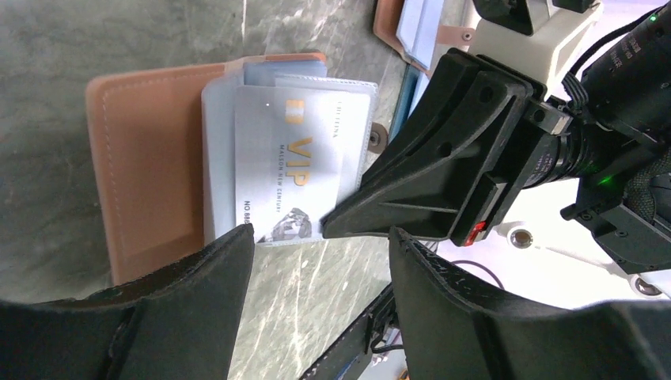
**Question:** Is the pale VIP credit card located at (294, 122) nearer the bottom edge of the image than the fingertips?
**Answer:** No.

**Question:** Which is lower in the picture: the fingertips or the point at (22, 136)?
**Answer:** The fingertips.

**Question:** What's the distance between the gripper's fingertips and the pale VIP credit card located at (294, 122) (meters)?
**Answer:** 0.056 m.

